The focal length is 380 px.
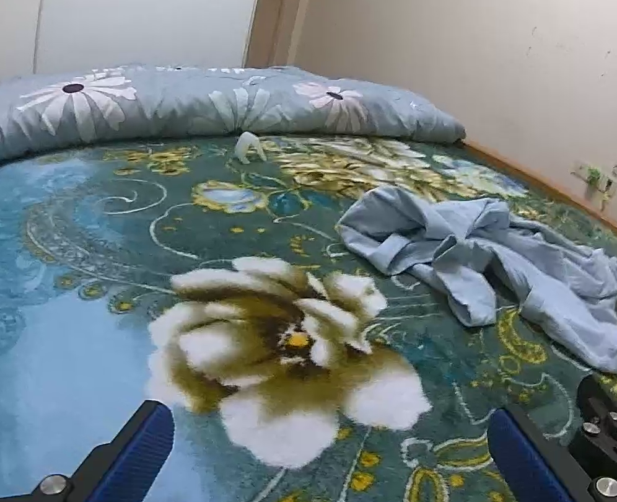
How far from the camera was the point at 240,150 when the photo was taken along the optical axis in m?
0.455

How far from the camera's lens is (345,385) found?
0.584ft

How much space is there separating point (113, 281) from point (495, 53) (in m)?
2.001

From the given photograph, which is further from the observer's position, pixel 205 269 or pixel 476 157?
pixel 476 157

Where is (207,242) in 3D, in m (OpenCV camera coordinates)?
(-0.076, -0.008, 0.281)

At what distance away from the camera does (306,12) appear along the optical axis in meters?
2.544

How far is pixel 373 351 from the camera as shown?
204 millimetres

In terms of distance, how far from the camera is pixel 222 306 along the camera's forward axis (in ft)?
0.713

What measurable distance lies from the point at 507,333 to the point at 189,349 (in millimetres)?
206

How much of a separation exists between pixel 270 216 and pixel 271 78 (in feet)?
1.455

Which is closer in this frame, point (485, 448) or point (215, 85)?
point (485, 448)

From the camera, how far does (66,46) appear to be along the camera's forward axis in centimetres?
111.7

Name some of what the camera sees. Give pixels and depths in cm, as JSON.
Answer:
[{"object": "garment", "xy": [500, 264], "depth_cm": 28.3}, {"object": "rolled blue flowered duvet", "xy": [135, 110], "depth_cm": 45.9}]

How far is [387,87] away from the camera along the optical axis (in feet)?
2.919

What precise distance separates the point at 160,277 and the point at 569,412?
0.894 ft

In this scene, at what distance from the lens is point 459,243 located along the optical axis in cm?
25.1

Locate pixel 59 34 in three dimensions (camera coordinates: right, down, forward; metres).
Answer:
(-0.967, -0.870, 1.071)

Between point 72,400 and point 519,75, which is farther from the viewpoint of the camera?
point 519,75
